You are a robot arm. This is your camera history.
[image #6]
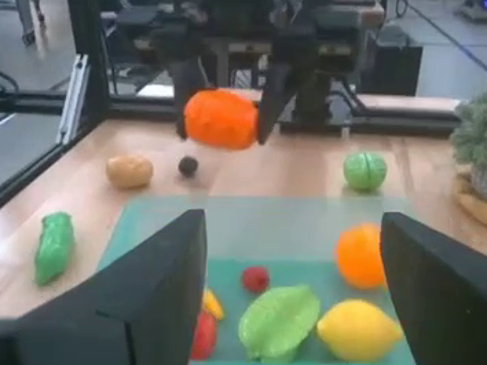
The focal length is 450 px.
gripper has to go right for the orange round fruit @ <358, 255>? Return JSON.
{"result": true}
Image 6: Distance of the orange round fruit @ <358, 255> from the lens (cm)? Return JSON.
{"result_cm": 37.8}
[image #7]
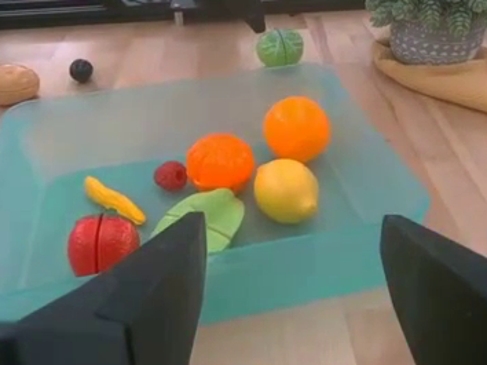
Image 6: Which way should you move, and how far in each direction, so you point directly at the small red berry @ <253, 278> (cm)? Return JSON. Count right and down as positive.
{"right_cm": -0.8, "down_cm": 17.2}
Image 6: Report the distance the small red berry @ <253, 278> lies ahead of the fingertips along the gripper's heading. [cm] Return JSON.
{"result_cm": 23.4}
